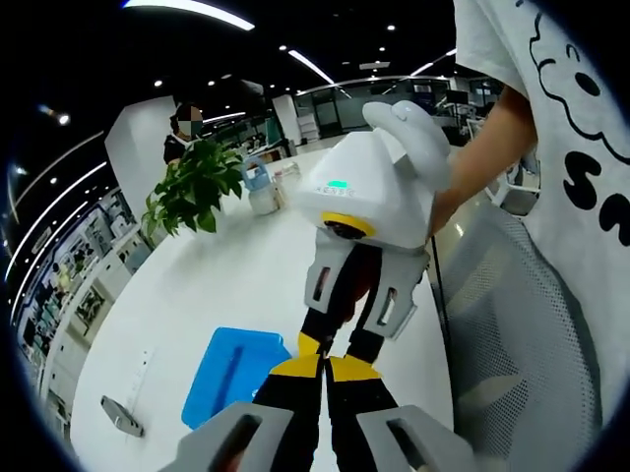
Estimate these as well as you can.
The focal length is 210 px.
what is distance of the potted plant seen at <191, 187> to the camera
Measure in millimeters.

About 445 millimeters.

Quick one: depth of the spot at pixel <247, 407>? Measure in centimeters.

About 5.0 centimeters.

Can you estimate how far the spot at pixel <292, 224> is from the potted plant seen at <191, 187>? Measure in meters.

About 0.311 meters.

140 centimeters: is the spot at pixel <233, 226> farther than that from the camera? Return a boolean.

False

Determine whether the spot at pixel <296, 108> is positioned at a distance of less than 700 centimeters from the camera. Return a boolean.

True

